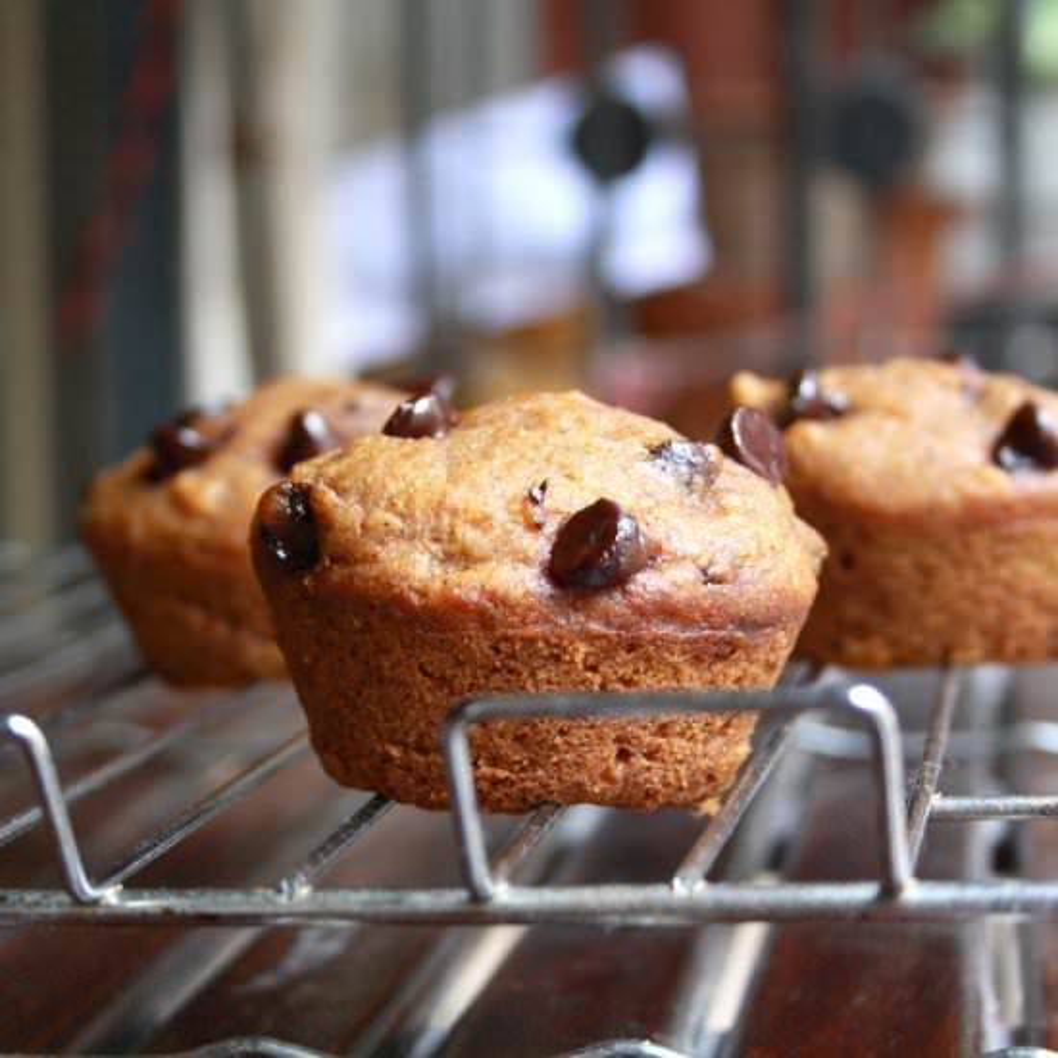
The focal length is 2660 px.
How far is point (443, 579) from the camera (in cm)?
25.1
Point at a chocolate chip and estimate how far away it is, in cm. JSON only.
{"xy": [597, 549], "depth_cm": 24.4}
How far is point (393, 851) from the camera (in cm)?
31.7
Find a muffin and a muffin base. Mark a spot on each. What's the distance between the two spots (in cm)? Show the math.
Muffin: pixel (533, 597), depth ≈ 24.9 cm
Muffin base: pixel (518, 760), depth ≈ 25.9 cm
Difference in the image plane ≈ 1.6 cm
Depth difference = 25.9 − 24.9 = 1.0 cm
Total distance = √(difference in the image plane² + depth difference²) = √(1.6² + 1.0²) = 1.9 cm
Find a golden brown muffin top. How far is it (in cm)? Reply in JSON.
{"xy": [526, 504], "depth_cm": 25.3}
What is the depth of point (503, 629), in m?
0.250
